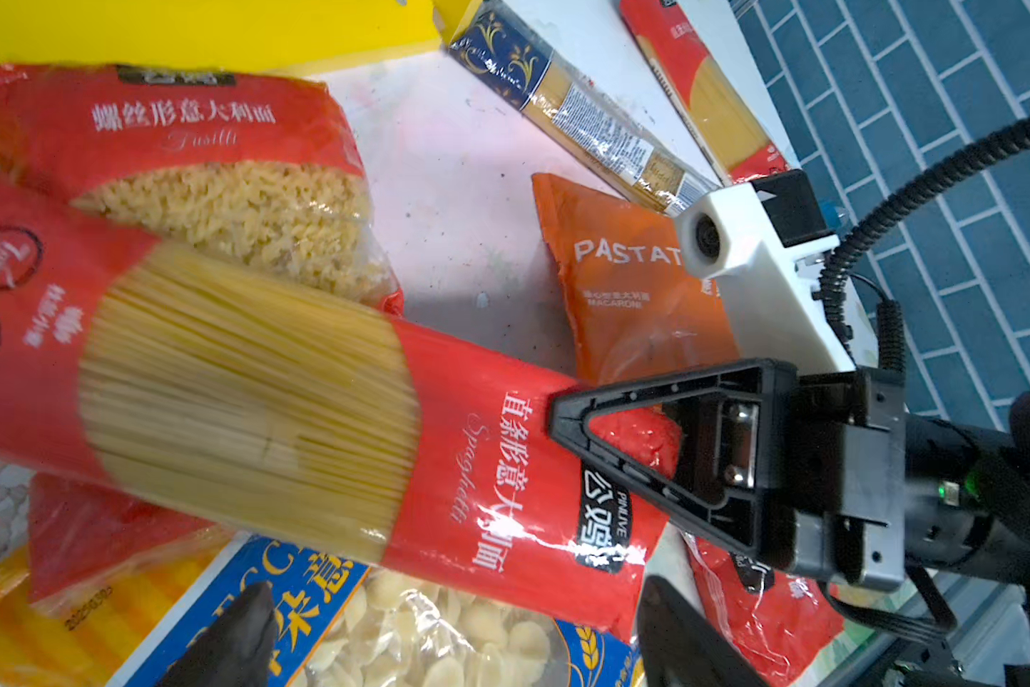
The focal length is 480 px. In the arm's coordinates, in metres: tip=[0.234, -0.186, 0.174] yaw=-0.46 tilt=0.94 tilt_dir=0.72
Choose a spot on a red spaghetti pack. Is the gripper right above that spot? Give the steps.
Red spaghetti pack: at (262, 387)
Where the gripper would land: (309, 567)
Offset right in the picture: about -0.031 m
Offset up in the picture: about 0.054 m
Picture right, in the arm's axes = (cos(yaw), sin(yaw)) = (cos(-0.46), sin(-0.46)) = (0.896, -0.444)
Picture up, in the arm's axes = (-sin(yaw), cos(yaw)) = (0.444, 0.896)
Move = offset right * picture right + offset up * picture up = -0.031 * (0.896, -0.444) + 0.054 * (0.444, 0.896) = (-0.004, 0.062) m
Target = tip + move = (0.234, -0.186) + (-0.004, 0.062) = (0.230, -0.124) m
Distance to move = sqrt((-0.004)^2 + 0.062^2) = 0.062 m
Lined up (within 0.02 m)? 0.062 >= 0.02, so no
